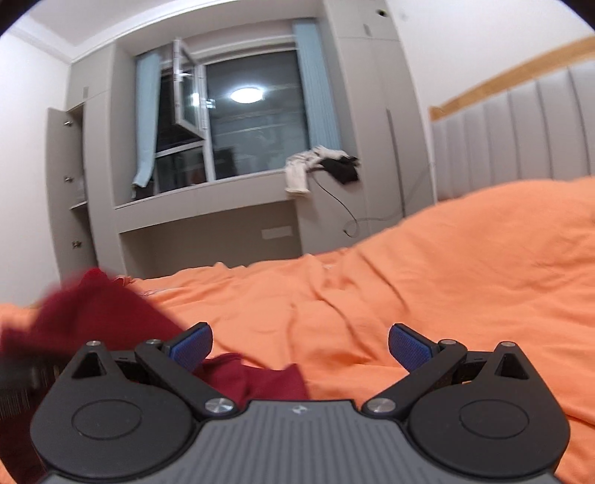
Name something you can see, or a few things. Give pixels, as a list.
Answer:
- garment (93, 309)

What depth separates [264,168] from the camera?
2552 mm

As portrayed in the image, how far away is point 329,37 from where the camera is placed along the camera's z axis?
1.732 m

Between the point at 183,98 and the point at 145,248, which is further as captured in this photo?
the point at 145,248

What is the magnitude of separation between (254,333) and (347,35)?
223.9 cm

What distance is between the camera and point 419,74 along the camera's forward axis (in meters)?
1.544

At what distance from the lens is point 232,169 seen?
251.6 centimetres

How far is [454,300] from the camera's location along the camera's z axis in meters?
0.348

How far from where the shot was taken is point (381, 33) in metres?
1.589

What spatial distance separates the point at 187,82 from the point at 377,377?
101.80 inches

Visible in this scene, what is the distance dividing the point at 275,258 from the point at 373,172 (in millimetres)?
1096

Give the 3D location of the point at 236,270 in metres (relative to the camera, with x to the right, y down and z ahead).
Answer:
(-0.299, 0.050, 1.232)

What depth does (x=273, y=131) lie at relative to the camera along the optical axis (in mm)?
2510

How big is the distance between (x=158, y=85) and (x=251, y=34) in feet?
3.463

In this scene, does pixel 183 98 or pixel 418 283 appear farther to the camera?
pixel 183 98

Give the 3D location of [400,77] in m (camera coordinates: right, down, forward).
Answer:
(0.743, -1.379, 1.655)

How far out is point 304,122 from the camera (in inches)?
99.35

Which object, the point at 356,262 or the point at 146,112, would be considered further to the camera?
the point at 146,112
